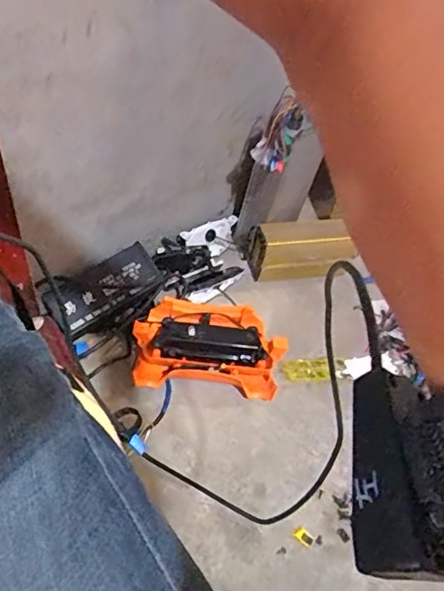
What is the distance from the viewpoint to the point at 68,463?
28.2 centimetres

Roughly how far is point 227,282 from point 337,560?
53.4 cm

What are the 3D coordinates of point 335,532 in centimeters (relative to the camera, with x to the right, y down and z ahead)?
(16.7, 35.2, 80.0)

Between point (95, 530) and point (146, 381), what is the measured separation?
63.0 cm

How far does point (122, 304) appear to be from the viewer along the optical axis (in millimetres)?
912

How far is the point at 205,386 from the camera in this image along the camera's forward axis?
925mm

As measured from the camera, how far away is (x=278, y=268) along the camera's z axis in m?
1.153

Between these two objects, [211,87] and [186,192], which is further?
[186,192]

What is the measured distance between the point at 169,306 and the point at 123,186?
0.791ft

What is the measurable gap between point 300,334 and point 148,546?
77.3cm

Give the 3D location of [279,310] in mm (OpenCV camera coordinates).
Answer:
(116, 29, 1064)

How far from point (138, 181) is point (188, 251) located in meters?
0.227

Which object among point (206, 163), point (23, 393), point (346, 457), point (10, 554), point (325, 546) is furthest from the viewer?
point (206, 163)

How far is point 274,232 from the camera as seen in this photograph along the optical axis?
43.37 inches

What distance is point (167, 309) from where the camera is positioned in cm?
96.5

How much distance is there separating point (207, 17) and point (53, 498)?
72.5 cm

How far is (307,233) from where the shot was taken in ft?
3.650

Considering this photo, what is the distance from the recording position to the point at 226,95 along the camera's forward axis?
0.940 meters

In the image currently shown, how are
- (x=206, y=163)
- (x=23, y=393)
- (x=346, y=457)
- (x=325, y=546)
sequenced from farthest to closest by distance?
1. (x=206, y=163)
2. (x=346, y=457)
3. (x=325, y=546)
4. (x=23, y=393)

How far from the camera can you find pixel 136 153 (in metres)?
0.891

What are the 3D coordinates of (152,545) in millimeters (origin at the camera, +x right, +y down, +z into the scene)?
(-38, 136, 283)

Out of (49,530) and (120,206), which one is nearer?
(49,530)
